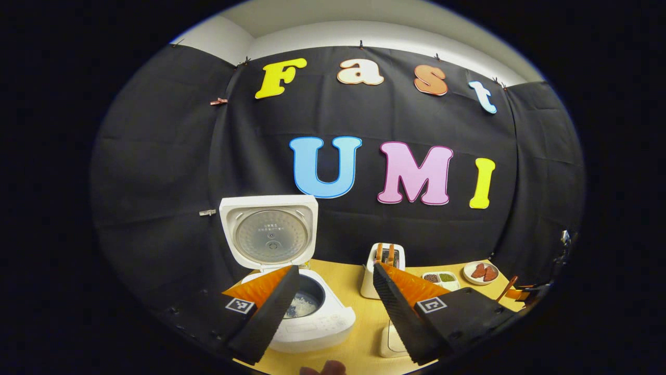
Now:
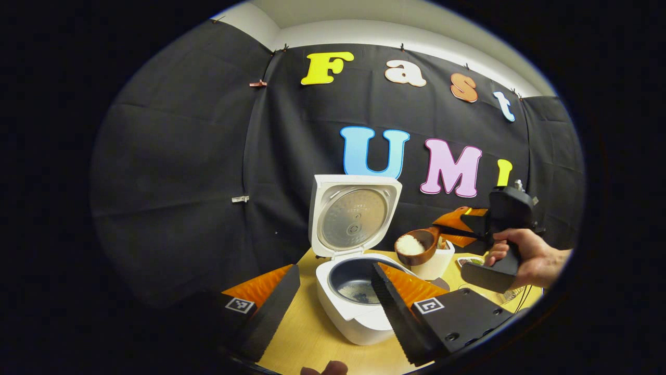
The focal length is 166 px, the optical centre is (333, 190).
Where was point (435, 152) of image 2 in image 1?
[393, 157]
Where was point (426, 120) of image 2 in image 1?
[383, 122]
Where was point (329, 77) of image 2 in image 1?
[280, 88]
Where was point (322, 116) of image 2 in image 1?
[274, 129]
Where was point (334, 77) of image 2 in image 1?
[285, 87]
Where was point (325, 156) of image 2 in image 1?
[279, 169]
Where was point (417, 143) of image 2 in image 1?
[372, 148]
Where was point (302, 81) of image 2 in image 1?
[256, 95]
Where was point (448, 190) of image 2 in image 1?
[412, 199]
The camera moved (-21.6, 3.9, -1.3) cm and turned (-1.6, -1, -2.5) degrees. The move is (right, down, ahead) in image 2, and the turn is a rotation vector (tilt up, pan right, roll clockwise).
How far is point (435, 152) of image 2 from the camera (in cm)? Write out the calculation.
Same point in image 1: (393, 157)
Lens distortion: too large to triangulate
Depth ≈ 68.1 cm
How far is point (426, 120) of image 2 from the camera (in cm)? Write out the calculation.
Same point in image 1: (383, 122)
Lens distortion: too large to triangulate
Depth ≈ 66.8 cm
